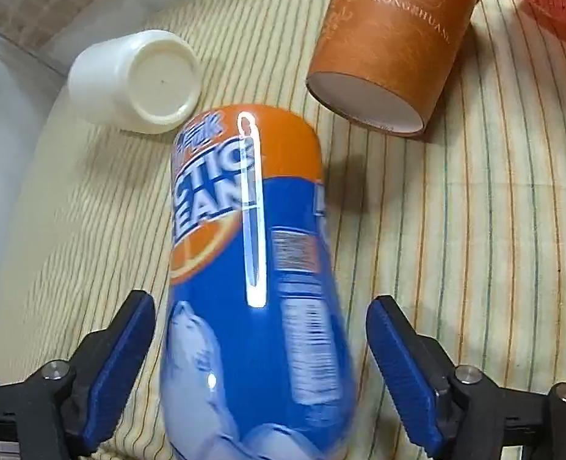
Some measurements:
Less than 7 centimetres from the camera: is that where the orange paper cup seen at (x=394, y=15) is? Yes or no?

No.

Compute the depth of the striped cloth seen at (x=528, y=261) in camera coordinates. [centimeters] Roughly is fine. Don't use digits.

Twelve centimetres.

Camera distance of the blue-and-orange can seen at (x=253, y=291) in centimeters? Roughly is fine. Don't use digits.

Ten centimetres.

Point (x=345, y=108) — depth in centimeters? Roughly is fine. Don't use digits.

Fifteen centimetres.

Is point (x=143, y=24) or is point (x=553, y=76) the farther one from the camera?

Point (x=143, y=24).

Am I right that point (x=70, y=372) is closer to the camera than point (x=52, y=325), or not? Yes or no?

Yes.

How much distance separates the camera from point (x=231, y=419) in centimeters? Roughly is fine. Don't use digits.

Eight centimetres.

